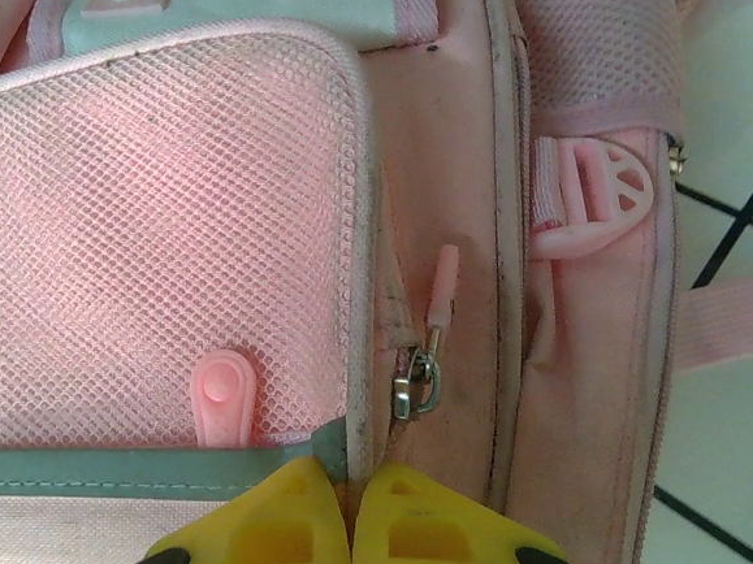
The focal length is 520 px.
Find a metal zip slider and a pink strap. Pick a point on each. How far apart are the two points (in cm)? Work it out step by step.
Metal zip slider: at (416, 384), depth ~ 10.3 cm
Pink strap: at (717, 312), depth ~ 16.7 cm
Gap across the image ~ 11.0 cm
Depth gap = 16.7 - 10.3 = 6.4 cm
Total distance = sqrt(gap across the image**2 + depth gap**2) = sqrt(11.0**2 + 6.4**2) = 12.7 cm
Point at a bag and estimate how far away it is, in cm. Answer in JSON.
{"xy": [150, 204], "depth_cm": 11.4}
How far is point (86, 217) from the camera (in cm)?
11.7
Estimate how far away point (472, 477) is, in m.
0.121
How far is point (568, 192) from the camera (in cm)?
13.1
